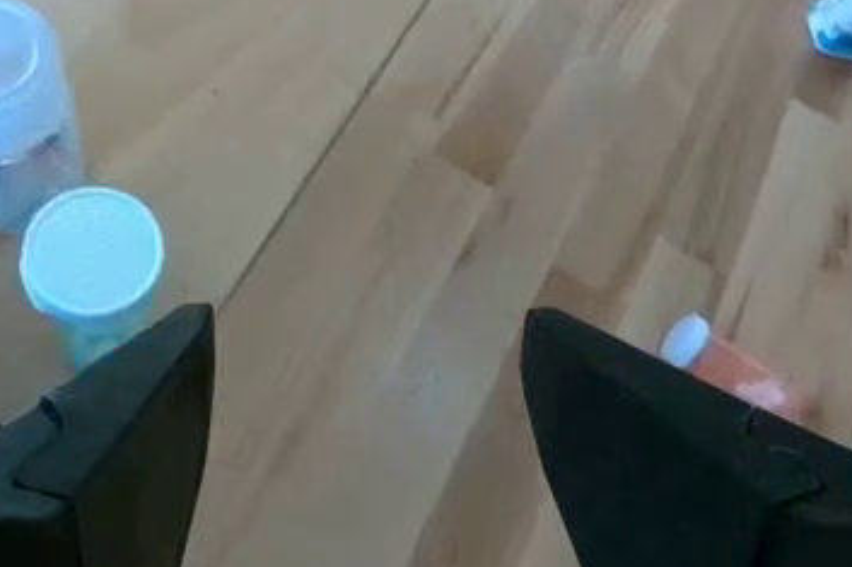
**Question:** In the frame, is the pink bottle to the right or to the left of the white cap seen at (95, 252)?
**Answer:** right

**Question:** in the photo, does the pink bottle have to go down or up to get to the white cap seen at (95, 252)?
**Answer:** up

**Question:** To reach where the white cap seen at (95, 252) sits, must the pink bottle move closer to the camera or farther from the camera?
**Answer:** closer

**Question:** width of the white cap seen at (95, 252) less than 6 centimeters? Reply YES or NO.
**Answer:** YES

